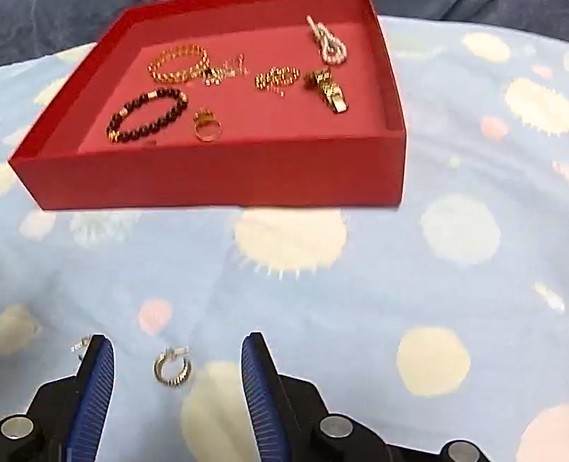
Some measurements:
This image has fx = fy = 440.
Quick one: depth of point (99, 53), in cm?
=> 33.8 centimetres
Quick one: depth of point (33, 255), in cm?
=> 24.6 centimetres
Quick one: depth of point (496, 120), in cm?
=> 27.8 centimetres
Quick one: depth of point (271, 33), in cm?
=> 39.1 centimetres
